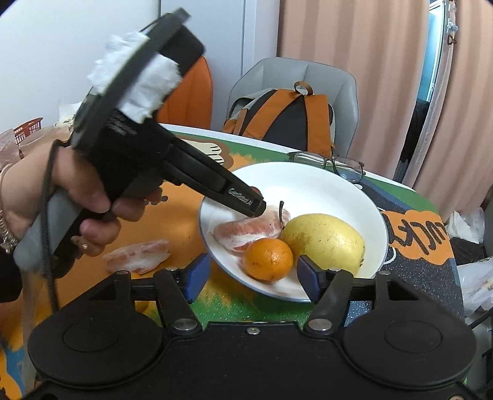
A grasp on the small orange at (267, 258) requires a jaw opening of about 1.7 in.
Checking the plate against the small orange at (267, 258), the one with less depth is the small orange.
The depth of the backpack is 25.7 in.
